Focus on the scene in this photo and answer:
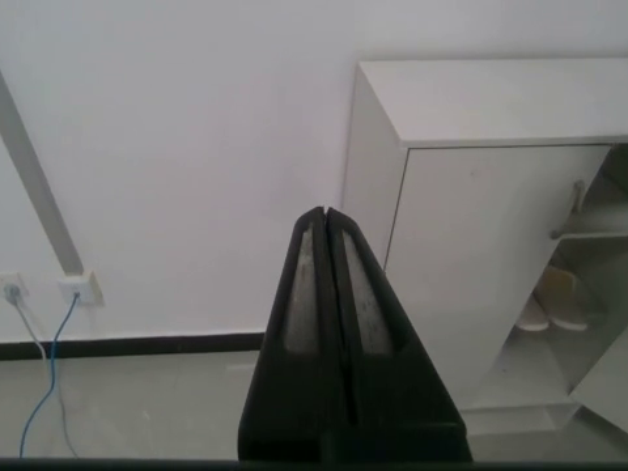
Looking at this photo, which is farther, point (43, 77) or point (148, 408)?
point (148, 408)

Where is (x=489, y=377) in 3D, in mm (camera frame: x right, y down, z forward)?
(446, 362, 1113)

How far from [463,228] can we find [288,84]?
1.350 ft

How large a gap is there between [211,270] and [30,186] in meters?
0.438

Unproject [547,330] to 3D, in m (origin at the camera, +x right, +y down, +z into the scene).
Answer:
(0.626, 0.256, 1.187)

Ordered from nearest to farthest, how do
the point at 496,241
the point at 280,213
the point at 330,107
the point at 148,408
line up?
1. the point at 496,241
2. the point at 330,107
3. the point at 280,213
4. the point at 148,408

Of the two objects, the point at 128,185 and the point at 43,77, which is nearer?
the point at 43,77

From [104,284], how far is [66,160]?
14.38 inches

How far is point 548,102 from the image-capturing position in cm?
65.3

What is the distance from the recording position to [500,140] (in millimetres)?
556

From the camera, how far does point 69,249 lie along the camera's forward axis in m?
0.973

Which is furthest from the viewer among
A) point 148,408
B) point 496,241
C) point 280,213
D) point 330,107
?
point 148,408

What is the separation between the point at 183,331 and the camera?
4.035 feet

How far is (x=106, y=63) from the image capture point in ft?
2.413

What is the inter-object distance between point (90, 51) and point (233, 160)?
316mm

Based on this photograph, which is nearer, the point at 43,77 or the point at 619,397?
the point at 43,77

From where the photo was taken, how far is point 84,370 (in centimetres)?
121.2

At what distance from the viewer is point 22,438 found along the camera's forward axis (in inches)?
42.55

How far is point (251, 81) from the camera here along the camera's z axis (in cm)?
78.9

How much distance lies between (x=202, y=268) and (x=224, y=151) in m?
0.344

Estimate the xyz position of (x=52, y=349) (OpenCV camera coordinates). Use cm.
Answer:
(-75.7, 33.2, 119.9)

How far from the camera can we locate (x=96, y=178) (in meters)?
0.873

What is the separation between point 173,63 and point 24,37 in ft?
0.797
